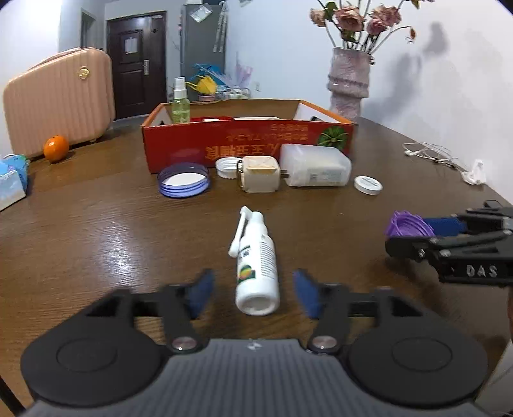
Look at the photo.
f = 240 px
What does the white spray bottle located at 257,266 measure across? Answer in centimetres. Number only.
2.7
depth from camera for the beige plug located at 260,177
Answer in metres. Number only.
0.273
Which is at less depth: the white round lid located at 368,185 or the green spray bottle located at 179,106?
white round lid
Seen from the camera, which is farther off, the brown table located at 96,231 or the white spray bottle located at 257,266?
brown table
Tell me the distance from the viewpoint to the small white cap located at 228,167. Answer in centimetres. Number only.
30.7
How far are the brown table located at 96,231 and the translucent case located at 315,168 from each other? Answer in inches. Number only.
10.3
